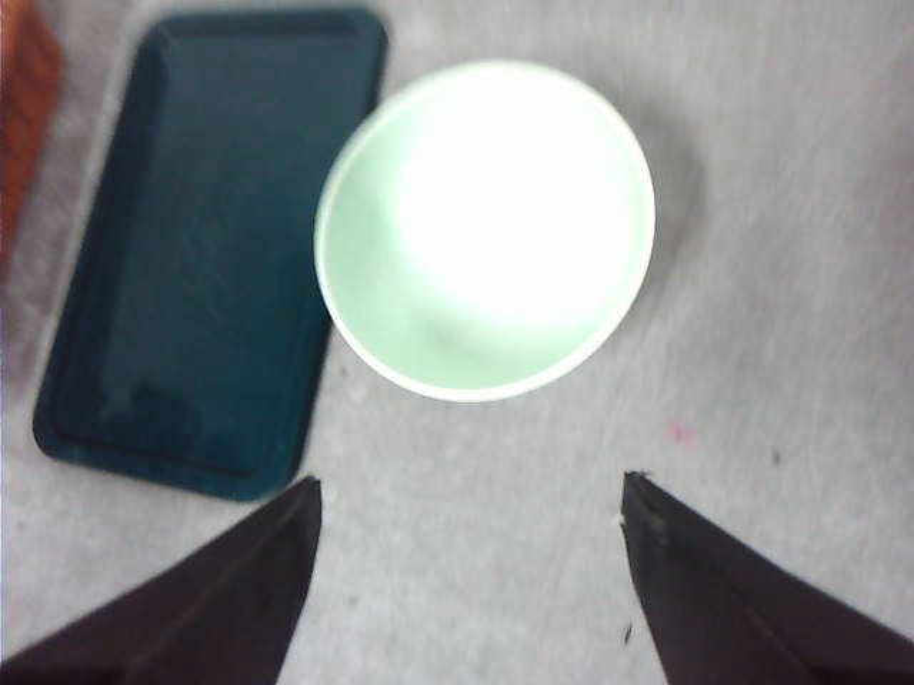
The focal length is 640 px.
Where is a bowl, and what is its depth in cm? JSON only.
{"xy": [486, 230], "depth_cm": 31.2}
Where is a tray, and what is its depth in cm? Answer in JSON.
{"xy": [216, 257], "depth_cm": 34.3}
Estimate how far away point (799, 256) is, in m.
0.27
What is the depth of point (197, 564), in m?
0.09
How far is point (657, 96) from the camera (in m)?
0.30
